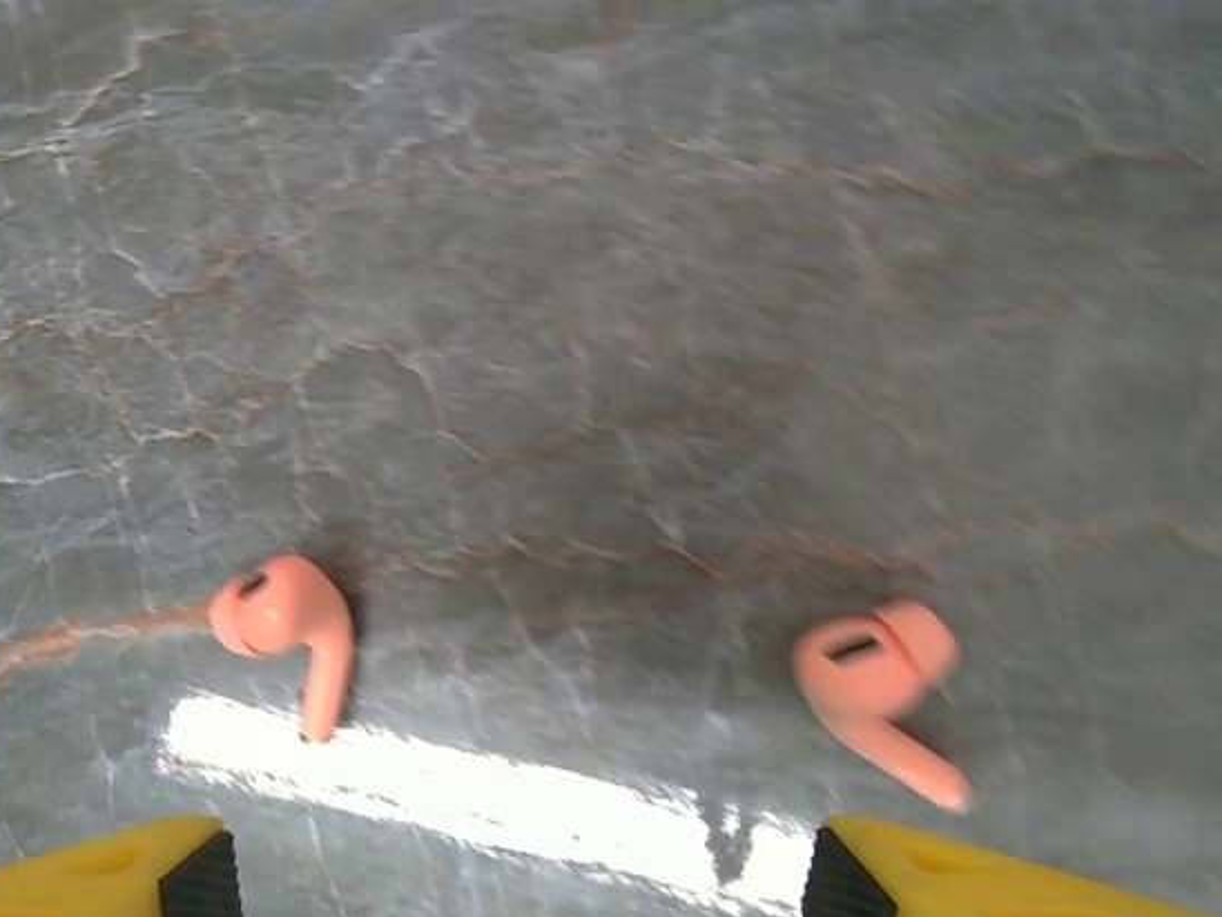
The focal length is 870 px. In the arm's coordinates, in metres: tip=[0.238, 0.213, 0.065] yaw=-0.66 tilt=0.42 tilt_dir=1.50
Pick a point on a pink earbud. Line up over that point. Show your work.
Pink earbud: pixel (282, 607)
Where the gripper would land: (592, 712)
Error right in the picture ≈ -0.047 m
Error up in the picture ≈ 0.018 m
Picture right, in the arm's axes = (cos(yaw), sin(yaw)) = (cos(-0.66), sin(-0.66)) = (0.790, -0.613)
Picture up, in the arm's axes = (-sin(yaw), cos(yaw)) = (0.613, 0.790)
Move = error right × picture right + error up × picture up = -0.047 × (0.790, -0.613) + 0.018 × (0.613, 0.790) = (-0.026, 0.043) m
New position = tip + move = (0.238, 0.213) + (-0.026, 0.043) = (0.212, 0.256) m
Distance to move = √((-0.026)² + 0.043²) = 0.050 m
Lined up before the move (within 0.02 m)? 0.050 ≥ 0.02, so no
